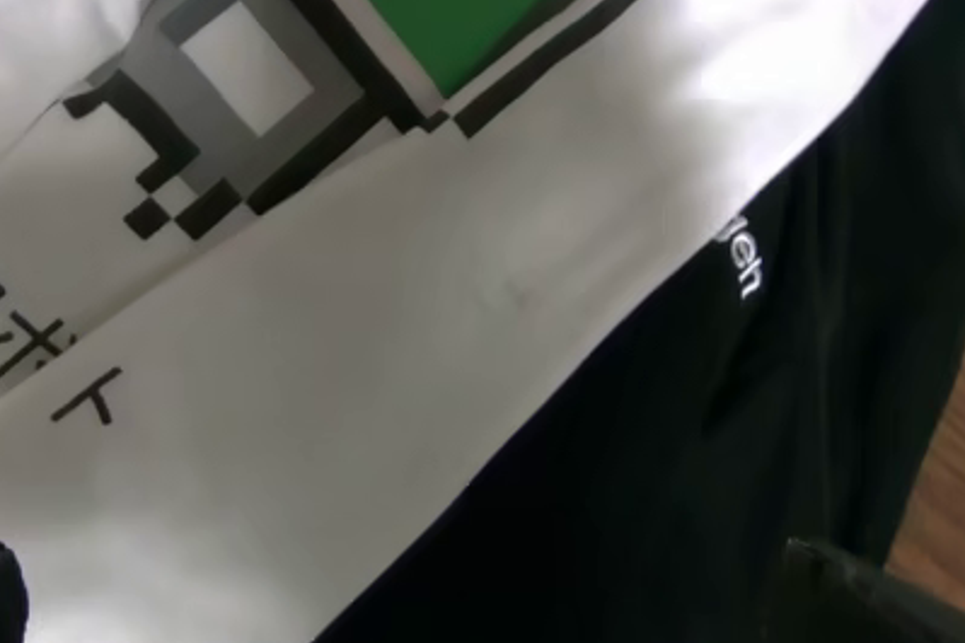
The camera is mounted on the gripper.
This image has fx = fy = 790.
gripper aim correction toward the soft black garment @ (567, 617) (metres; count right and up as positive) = [0.04, -0.06]
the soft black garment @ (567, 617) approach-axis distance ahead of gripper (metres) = 0.05
